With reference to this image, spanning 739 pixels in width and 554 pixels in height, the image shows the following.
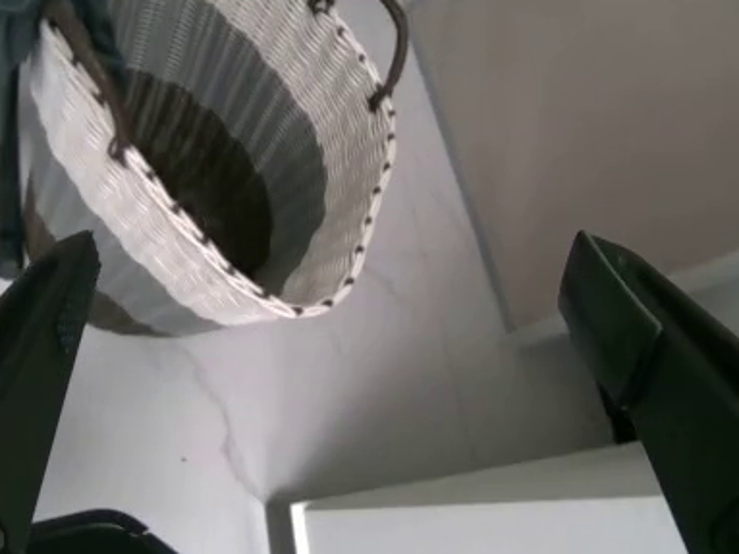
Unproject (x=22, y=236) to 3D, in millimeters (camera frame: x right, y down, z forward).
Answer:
(-488, -57, 818)

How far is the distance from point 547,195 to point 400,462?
561 millimetres

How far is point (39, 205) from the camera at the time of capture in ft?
2.253

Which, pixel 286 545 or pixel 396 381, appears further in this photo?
pixel 396 381

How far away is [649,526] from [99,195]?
0.549 meters

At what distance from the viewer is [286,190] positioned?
33.63 inches

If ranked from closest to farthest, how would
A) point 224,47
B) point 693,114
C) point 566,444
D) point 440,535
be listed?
1. point 440,535
2. point 224,47
3. point 693,114
4. point 566,444

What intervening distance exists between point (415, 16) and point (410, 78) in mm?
173

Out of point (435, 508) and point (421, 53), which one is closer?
point (435, 508)

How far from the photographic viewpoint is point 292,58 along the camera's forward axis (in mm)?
753

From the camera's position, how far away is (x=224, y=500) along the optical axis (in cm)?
88.7

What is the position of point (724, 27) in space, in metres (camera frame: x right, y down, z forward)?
(0.523, -0.372, 0.994)

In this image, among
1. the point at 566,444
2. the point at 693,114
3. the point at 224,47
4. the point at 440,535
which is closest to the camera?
the point at 440,535

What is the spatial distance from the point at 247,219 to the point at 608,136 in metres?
0.644

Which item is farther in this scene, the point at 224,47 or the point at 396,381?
the point at 396,381

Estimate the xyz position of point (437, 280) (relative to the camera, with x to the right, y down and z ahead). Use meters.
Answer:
(0.124, 0.006, 1.229)

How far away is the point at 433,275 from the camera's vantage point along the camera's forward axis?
1.226m

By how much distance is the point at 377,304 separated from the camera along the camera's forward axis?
1.135 meters

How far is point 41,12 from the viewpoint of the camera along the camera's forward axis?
0.466 meters

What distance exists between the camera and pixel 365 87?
2.233 feet

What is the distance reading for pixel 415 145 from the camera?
1315 millimetres

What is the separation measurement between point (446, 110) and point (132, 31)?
74.5 centimetres

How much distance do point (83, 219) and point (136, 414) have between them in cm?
35.0
